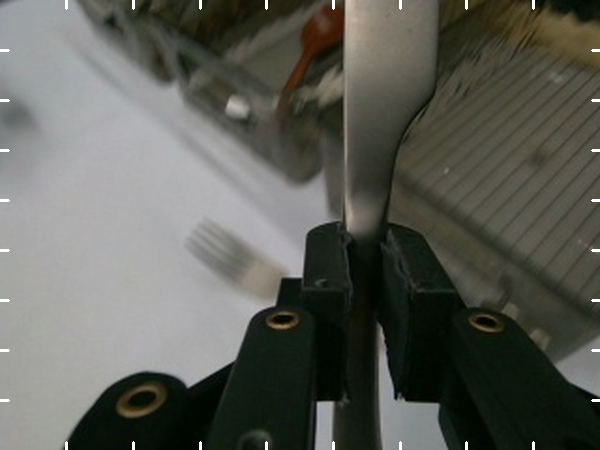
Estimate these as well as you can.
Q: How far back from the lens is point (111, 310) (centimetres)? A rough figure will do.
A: 25 centimeters.
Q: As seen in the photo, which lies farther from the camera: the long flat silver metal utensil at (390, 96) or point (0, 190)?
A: Point (0, 190).
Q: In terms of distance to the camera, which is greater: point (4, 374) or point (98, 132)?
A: Point (98, 132).
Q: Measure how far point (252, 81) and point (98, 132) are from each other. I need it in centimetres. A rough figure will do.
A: 18 centimeters.
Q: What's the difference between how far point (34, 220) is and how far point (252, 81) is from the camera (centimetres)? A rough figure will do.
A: 7 centimeters.
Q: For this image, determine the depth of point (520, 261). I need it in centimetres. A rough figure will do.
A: 22 centimeters.
